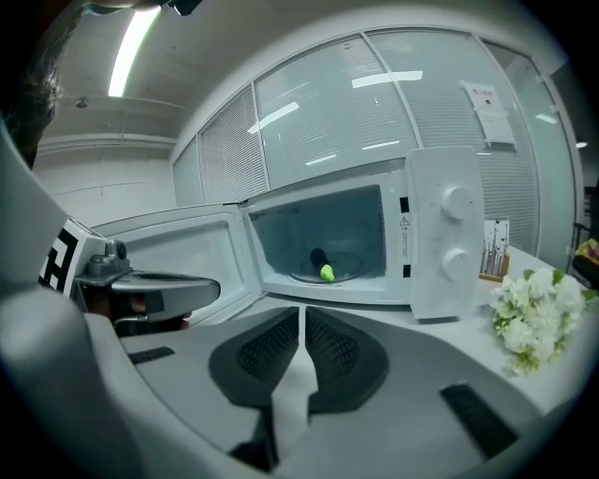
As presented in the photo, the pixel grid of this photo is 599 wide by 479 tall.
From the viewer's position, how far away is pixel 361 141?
27.87 inches

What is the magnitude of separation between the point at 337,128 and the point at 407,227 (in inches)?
35.06

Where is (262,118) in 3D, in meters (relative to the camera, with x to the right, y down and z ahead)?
(-0.313, -1.014, 0.964)

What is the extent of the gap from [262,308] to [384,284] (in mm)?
265

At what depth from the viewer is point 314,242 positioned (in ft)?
1.827

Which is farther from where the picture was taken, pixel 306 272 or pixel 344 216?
pixel 344 216

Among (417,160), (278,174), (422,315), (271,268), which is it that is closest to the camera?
(417,160)

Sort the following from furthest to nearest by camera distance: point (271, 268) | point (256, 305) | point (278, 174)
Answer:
point (278, 174) → point (271, 268) → point (256, 305)

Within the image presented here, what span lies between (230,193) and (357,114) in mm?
1270

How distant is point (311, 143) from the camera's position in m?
0.846

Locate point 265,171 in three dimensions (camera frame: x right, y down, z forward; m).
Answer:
(-0.279, -0.542, 1.072)

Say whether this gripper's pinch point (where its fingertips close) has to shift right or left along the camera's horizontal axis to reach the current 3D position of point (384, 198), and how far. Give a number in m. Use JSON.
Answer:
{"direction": "right", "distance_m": 0.131}

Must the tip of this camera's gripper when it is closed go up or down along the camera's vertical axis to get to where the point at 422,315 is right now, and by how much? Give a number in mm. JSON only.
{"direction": "down", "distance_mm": 67}

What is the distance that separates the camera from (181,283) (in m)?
0.105

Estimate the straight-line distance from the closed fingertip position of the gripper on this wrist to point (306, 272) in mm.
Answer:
249

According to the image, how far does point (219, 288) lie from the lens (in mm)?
139

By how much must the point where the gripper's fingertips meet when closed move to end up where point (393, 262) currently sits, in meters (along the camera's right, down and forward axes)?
(0.155, -0.015, 0.091)

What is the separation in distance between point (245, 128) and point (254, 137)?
177 mm

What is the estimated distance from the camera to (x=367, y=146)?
702mm

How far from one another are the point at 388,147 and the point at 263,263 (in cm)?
89.3

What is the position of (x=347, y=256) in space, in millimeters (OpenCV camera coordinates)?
(142, 55, 405)

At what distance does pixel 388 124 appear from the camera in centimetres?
60.9

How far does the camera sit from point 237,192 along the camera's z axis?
1267 millimetres

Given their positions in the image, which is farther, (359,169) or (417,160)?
(359,169)

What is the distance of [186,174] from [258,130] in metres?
1.562

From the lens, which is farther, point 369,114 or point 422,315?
point 369,114

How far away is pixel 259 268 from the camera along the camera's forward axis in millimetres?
340
